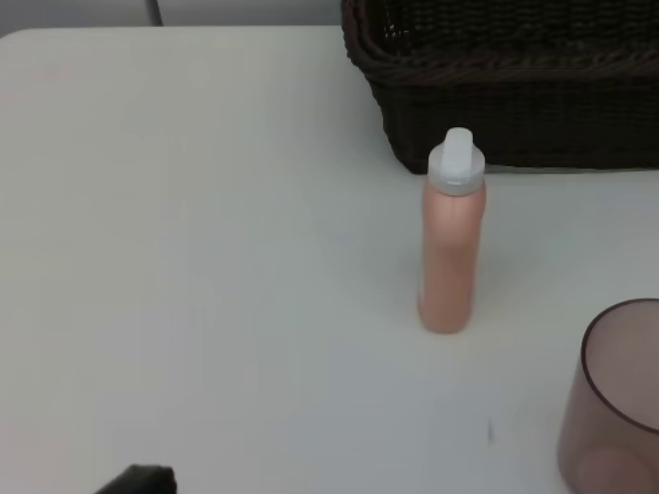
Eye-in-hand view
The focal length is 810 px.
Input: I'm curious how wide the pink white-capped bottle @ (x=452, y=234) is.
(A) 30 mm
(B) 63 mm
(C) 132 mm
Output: (A) 30 mm
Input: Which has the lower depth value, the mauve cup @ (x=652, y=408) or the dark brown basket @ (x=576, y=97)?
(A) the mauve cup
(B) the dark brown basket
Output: (A) the mauve cup
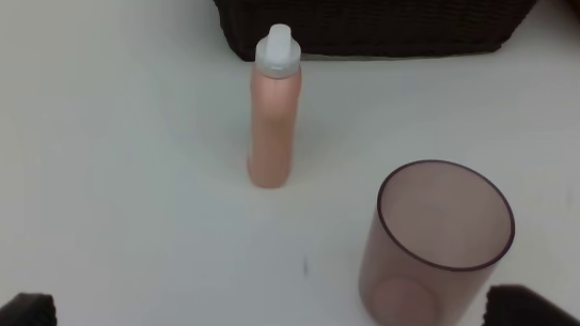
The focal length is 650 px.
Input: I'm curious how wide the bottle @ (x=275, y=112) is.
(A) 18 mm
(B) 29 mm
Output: (B) 29 mm
